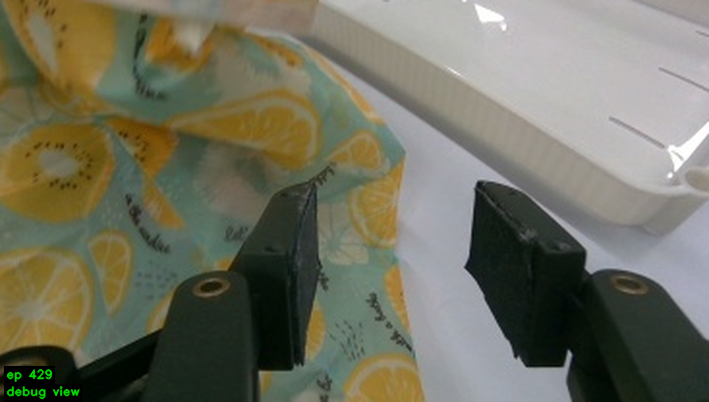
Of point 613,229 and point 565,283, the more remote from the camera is point 613,229.
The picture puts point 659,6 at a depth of 0.31 meters.
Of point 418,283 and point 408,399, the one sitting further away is point 418,283.
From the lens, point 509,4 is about 0.33 meters away.
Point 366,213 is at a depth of 0.22 meters.
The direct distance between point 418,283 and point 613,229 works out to 0.11 meters.
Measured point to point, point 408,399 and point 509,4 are 0.31 meters apart.
